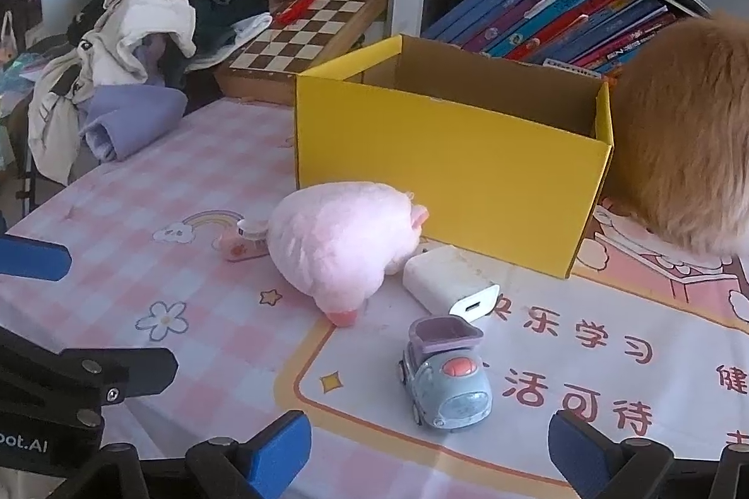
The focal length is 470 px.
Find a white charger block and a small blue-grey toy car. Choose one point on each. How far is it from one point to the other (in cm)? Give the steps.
White charger block: at (441, 277), depth ≈ 30.2 cm
Small blue-grey toy car: at (444, 380), depth ≈ 23.0 cm
Gap in the image plane ≈ 5.5 cm
Depth gap = 30.2 - 23.0 = 7.2 cm
Distance = √(gap in the image plane² + depth gap²) = √(5.5² + 7.2²) = 9.1 cm
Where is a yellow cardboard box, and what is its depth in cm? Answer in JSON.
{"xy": [500, 146], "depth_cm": 30.2}
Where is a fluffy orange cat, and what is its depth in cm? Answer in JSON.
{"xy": [743, 126], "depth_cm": 34.6}
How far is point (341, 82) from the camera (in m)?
0.31
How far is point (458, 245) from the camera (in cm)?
36.8
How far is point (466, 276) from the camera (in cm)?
30.5
